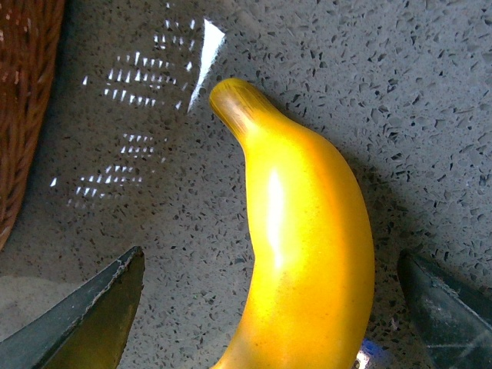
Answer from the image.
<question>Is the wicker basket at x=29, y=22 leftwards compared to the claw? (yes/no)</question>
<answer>yes</answer>
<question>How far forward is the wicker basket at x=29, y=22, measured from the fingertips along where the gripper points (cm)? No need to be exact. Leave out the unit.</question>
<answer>7</answer>
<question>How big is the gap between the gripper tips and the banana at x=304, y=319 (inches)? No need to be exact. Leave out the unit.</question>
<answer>1</answer>
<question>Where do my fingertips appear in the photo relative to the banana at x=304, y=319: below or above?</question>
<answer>above</answer>
